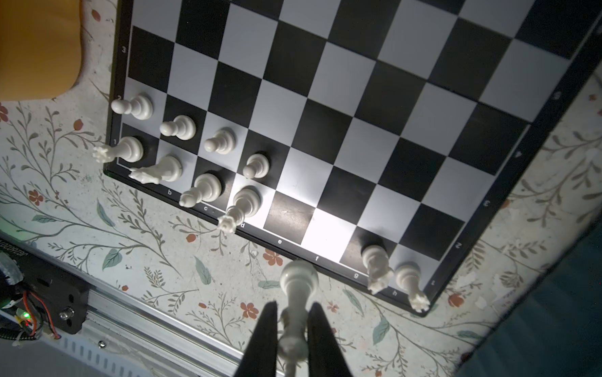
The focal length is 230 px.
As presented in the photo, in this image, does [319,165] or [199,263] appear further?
[199,263]

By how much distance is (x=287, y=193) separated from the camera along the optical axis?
0.546ft

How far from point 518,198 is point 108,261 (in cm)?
36.4

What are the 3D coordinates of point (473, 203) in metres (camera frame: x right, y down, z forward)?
(0.113, 0.009, 0.153)

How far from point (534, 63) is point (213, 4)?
0.617 feet

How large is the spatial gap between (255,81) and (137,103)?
0.085 metres

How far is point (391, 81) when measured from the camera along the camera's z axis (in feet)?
0.456

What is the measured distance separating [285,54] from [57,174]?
0.242m

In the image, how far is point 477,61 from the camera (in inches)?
5.17

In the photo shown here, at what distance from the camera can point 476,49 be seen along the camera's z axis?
0.426 ft

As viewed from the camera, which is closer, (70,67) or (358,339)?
(70,67)

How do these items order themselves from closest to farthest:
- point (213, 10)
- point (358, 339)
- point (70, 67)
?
1. point (213, 10)
2. point (70, 67)
3. point (358, 339)

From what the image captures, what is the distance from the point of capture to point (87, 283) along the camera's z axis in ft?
0.808

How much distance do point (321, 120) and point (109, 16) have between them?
17.7 centimetres

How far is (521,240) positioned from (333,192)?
143 mm

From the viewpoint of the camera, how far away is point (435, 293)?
174mm

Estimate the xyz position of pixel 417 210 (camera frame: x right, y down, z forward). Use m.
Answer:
(0.080, 0.014, 0.158)

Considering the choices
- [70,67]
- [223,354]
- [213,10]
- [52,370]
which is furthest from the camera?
[52,370]

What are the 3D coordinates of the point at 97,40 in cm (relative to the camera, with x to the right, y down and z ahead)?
(-15.9, -10.8, 17.1)

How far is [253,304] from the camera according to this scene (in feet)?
0.723

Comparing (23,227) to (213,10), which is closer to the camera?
(213,10)

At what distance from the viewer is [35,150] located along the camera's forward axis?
20.6cm

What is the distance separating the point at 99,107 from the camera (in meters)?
0.186
